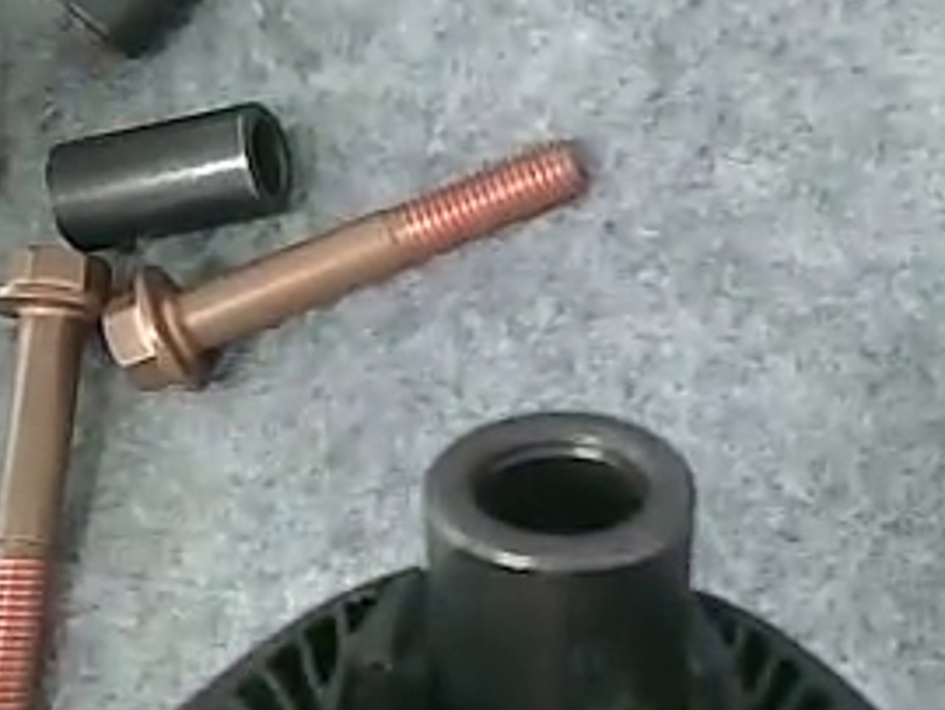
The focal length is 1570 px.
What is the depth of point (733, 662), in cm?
11.8
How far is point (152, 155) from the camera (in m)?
0.24
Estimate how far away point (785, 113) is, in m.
0.24
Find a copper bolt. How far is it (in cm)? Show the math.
Pixel: (169, 334)
Opposite edges: (111, 344), (572, 201)
Apparent size = sqrt((572 - 111)^2 + (344 - 201)^2) = 483 px
Physical size: about 7.2 cm
Depth = focal length * physical size / apparent size = 1570 * 7.2 / 483 = 23.4 cm
